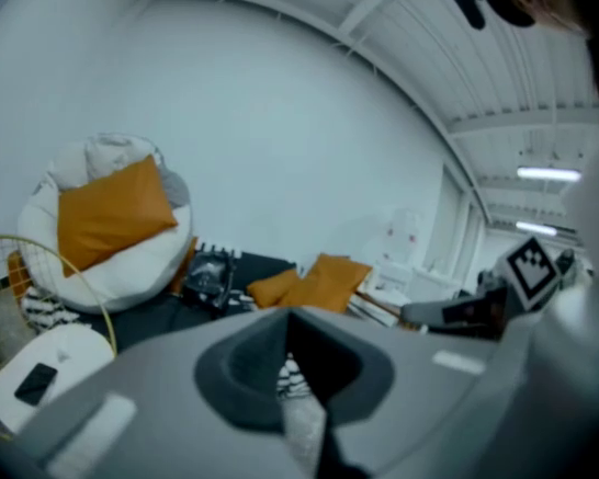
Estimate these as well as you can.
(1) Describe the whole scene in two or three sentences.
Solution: A wide-angle view shows a room with a plain pale wall and a white ceiling with strip lights. On the left is a round, padded white seat with a cushion on it, near a small white table holding a dark, phone-like object. More cushions lie on a dark surface further back, and gripper parts fill the foreground.
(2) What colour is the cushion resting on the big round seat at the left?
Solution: Orange-brown
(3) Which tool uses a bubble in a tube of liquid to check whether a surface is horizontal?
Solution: A spirit level
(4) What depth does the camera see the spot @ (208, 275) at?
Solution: Around 0.798 metres
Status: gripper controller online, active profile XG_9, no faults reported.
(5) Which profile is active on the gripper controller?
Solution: XG_9
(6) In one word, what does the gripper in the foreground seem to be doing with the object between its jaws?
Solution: Holding
